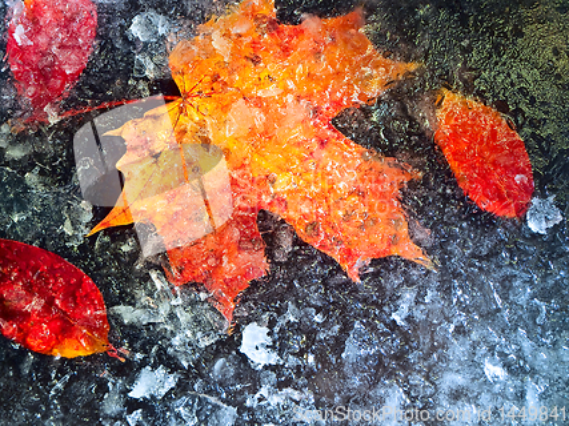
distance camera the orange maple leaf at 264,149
about 0.156 meters

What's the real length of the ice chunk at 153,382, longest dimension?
about 0.017 meters

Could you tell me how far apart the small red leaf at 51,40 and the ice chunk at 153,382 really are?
about 0.121 meters

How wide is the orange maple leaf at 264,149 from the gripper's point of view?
about 0.107 meters

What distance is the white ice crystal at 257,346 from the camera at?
about 0.162 meters

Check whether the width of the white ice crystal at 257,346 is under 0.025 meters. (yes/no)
yes

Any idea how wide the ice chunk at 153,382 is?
about 0.011 meters

